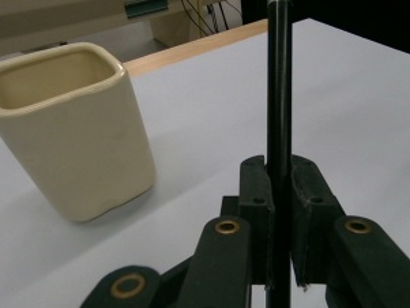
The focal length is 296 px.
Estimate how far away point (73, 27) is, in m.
1.220
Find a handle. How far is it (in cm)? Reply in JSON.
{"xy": [279, 102], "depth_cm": 7.7}
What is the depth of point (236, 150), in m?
0.297
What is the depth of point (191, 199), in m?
0.252
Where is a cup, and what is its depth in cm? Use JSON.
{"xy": [69, 128], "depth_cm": 17.7}
